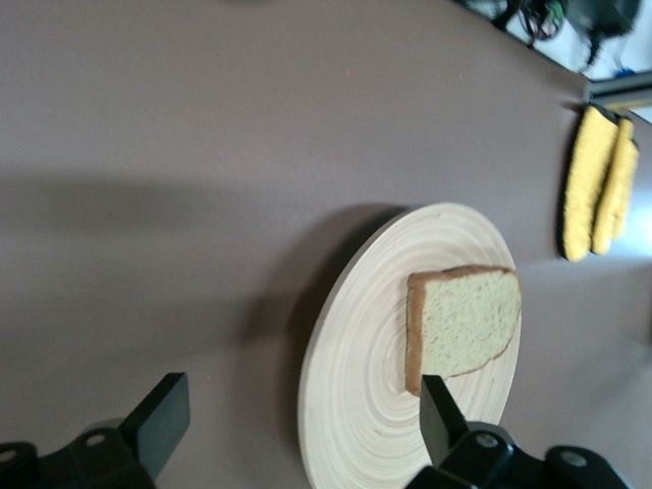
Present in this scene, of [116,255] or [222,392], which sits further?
[222,392]

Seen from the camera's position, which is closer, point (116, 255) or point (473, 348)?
point (116, 255)

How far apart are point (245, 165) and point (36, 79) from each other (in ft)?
0.39

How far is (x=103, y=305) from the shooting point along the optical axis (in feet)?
0.74

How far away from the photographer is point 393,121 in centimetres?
35.8

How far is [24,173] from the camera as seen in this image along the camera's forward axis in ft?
0.65

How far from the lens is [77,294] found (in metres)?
0.22

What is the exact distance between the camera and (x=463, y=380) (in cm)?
42.5

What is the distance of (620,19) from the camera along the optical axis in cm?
52.0

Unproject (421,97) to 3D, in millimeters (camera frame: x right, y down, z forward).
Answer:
(88, -146, 377)

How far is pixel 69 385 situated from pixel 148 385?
0.04 m

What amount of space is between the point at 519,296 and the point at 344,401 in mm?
231

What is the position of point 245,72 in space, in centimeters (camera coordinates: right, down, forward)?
(-5.7, -11.9, 26.6)

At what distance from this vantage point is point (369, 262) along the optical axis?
0.30 m

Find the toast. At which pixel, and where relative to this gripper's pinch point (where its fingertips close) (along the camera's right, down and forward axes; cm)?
(467, 324), offset (14.7, 1.3, 22.8)

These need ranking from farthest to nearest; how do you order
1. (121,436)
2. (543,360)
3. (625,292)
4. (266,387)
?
(625,292)
(543,360)
(266,387)
(121,436)

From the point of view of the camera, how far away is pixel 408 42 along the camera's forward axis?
359mm

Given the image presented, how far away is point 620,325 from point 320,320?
33.36 inches
